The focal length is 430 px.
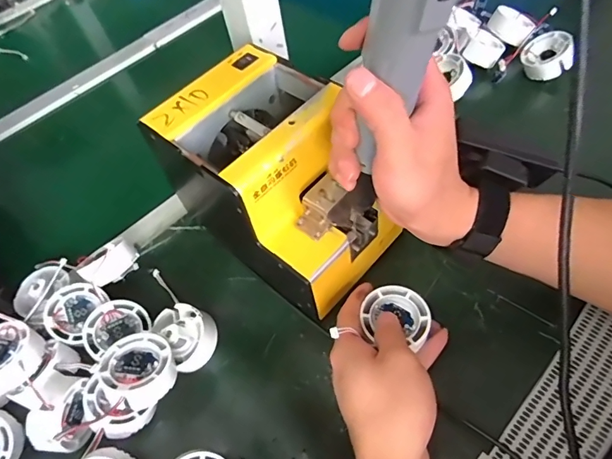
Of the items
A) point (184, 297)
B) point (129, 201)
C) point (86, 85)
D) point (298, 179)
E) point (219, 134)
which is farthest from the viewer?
point (129, 201)

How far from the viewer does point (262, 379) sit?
364 millimetres

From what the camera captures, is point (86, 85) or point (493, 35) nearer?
point (493, 35)

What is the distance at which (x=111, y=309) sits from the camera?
1.259 ft

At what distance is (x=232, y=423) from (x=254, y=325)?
82mm

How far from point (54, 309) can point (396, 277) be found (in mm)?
308

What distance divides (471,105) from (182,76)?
771 mm

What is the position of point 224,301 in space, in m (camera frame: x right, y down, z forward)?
(-0.077, 0.068, 0.410)

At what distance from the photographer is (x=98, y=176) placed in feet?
3.719

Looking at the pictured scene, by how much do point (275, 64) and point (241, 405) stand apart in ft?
0.947

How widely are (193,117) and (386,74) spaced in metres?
0.175

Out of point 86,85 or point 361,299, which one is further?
point 86,85

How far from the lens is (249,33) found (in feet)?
1.363

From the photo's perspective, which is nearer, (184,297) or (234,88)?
(234,88)

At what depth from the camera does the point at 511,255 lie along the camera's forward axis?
31.3 centimetres

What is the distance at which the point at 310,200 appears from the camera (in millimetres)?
337

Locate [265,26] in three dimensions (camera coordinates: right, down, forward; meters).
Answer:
(-0.039, -0.195, 0.418)

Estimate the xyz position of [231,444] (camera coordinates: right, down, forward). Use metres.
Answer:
(-0.058, 0.168, 0.340)

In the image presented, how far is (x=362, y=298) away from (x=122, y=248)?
0.234 metres

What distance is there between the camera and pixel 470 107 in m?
0.558

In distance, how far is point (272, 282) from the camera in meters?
0.408

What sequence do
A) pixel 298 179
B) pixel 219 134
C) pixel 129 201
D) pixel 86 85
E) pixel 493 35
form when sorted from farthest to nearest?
pixel 129 201 → pixel 86 85 → pixel 493 35 → pixel 219 134 → pixel 298 179

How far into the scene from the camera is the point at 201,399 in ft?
1.198
